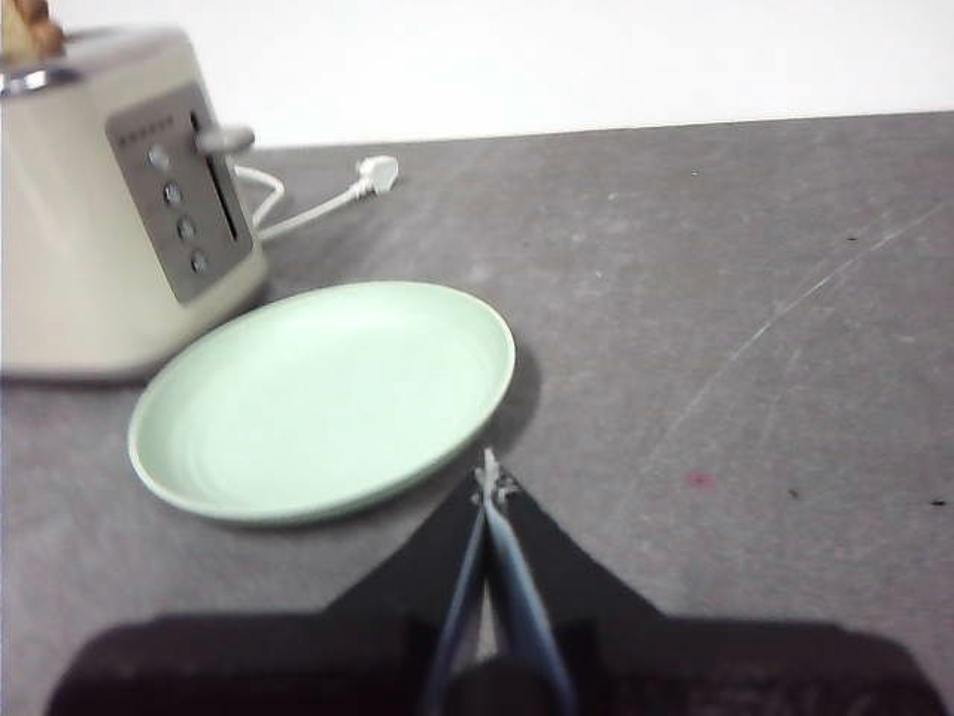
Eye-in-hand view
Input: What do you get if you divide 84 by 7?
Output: Dividing 84 by 7 gives 12.
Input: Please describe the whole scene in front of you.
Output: I see a grey, scratched surface with a pale green plate on it and a cream toaster at the left. A white cable with a plug lies behind the plate, and the background is plain white. The tips of my gripper reach in from the bottom of the view.
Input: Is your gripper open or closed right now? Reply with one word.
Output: Closed
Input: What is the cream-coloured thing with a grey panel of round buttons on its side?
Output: It is a toaster.
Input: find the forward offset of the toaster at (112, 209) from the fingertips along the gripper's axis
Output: Around 24.5 cm.
